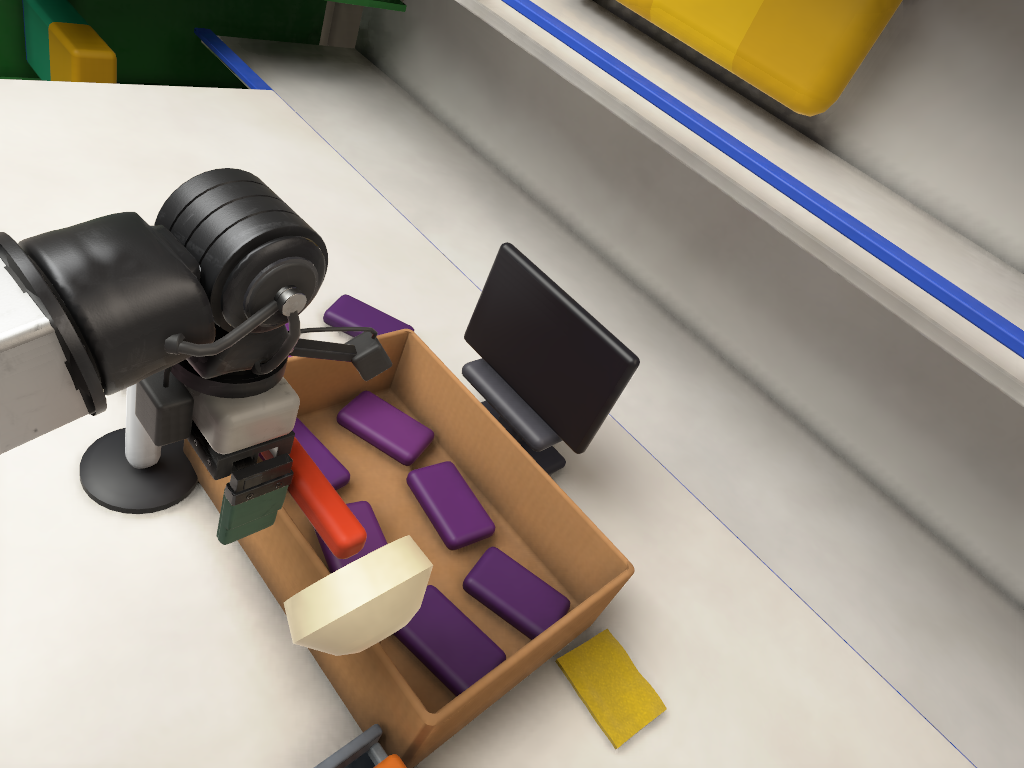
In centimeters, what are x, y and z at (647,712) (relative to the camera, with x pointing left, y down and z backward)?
(-13.9, 33.6, -72.2)

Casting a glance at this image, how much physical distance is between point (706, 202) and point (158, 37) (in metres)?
1.46

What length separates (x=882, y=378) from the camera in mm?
1334

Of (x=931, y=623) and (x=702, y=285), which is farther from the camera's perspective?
(x=702, y=285)

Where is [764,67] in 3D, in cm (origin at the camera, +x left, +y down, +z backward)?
(-41.6, -52.2, -116.3)

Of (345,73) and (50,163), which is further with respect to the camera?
(345,73)

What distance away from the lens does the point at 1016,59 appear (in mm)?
1083

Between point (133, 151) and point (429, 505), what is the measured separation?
0.81 metres

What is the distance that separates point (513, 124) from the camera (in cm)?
179.1

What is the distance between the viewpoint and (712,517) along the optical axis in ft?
3.25

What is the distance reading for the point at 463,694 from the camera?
558 millimetres

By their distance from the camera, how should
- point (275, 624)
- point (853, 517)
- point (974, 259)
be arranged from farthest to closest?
point (853, 517), point (974, 259), point (275, 624)

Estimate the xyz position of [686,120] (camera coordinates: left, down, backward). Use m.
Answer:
(-0.223, -0.337, -0.903)

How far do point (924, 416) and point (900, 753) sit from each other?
2.256 feet

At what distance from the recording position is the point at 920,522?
53.21 inches

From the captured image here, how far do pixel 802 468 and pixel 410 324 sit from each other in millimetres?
800

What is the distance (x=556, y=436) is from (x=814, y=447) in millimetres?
805

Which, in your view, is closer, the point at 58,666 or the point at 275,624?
the point at 58,666

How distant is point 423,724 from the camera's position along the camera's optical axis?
0.53m

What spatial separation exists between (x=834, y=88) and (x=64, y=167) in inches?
46.71

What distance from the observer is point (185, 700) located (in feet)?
1.92

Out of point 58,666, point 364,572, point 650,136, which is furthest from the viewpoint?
point 650,136

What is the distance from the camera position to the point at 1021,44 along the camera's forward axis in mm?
1075
